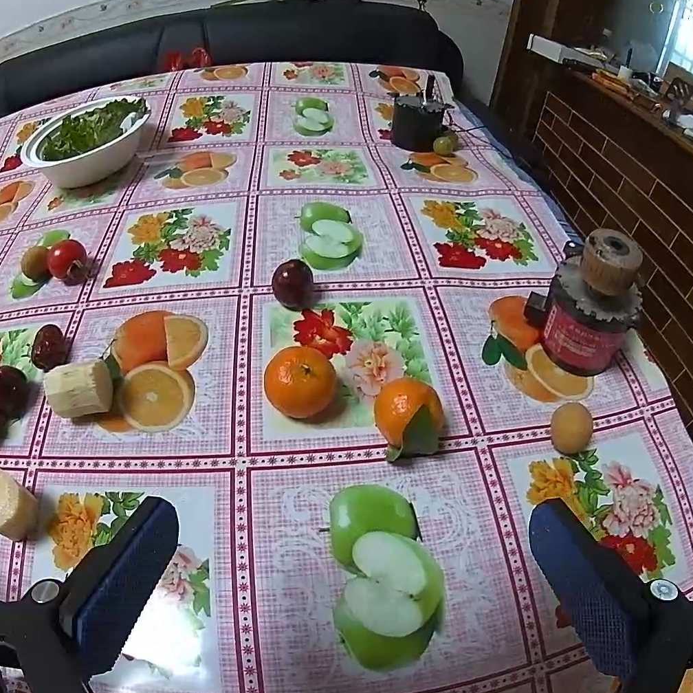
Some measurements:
check: width of the orange at (300, 378) < 1.5 centimetres?
Answer: No.
Looking at this photo, what's the depth of the orange at (300, 378)? Give it in centimeters.
Answer: About 19.9 centimetres.
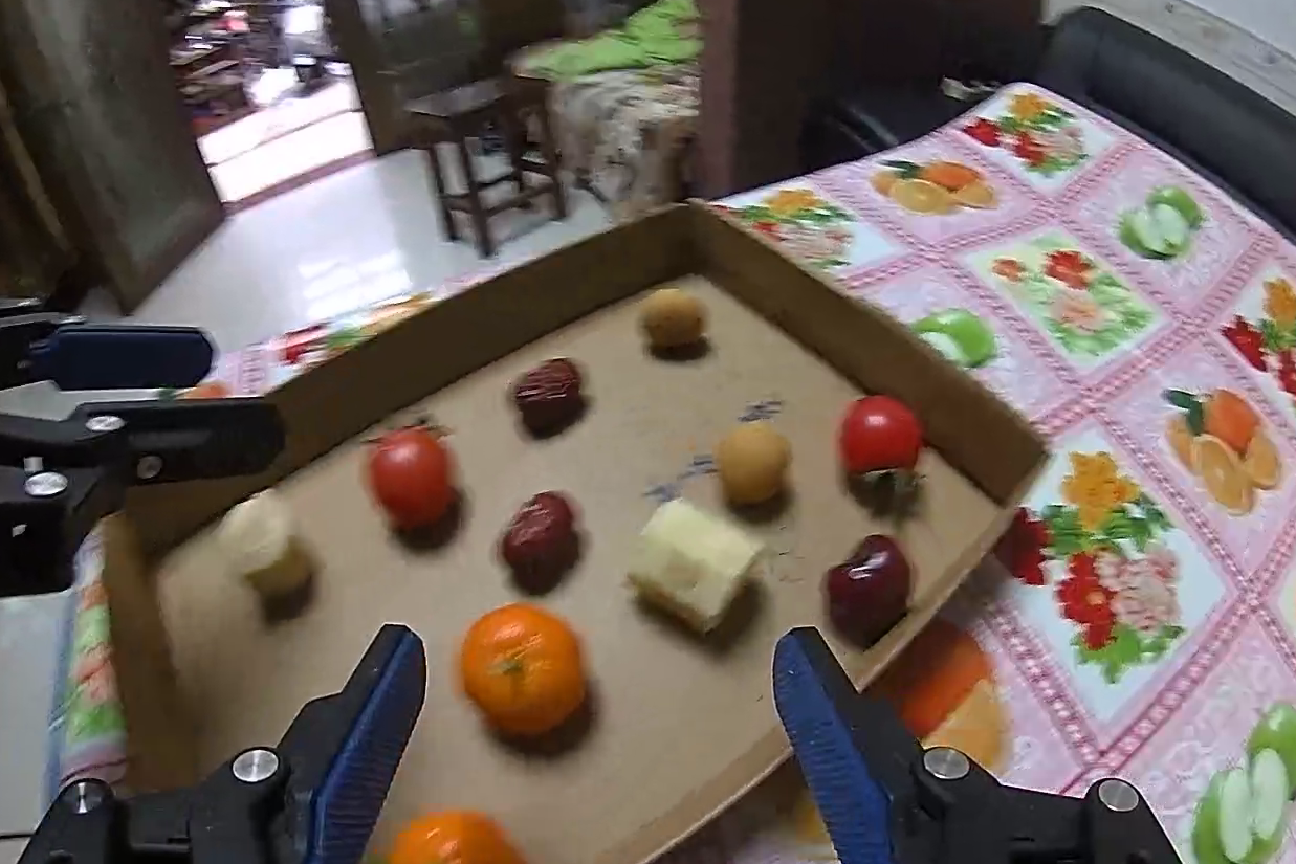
Looking at this photo, what's the depth of the red tomato at (412, 487)? Give it in centimeters.
Answer: About 20.6 centimetres.
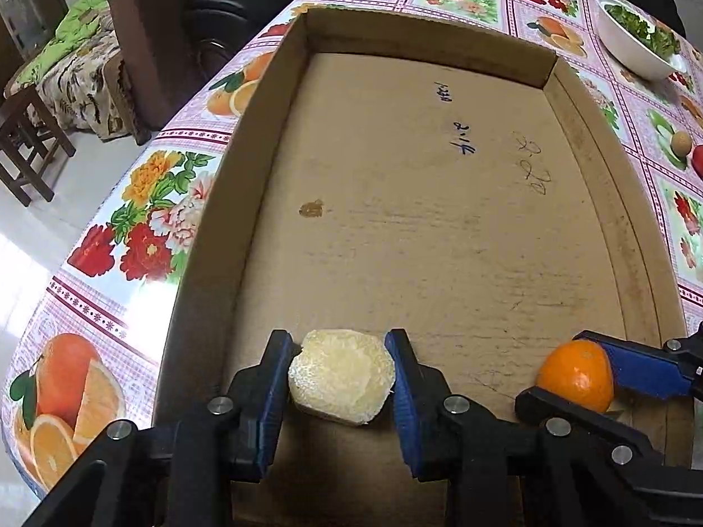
Looking at this photo, what's the depth of the pale yellow peeled fruit chunk at (343, 372)? Give it in centimeters.
Answer: About 9.7 centimetres.
